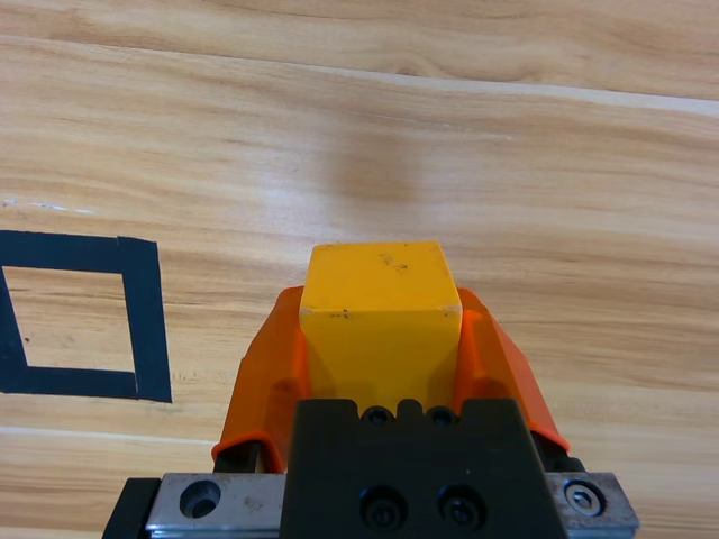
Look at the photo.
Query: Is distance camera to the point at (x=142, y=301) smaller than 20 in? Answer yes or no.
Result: yes
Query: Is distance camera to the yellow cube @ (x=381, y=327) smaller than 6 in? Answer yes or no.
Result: yes
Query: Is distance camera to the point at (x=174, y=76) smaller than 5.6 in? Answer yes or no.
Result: no
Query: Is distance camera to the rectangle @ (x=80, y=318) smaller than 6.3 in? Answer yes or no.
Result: no
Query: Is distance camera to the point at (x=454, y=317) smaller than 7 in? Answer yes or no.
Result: yes
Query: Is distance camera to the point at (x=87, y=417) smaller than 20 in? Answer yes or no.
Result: yes
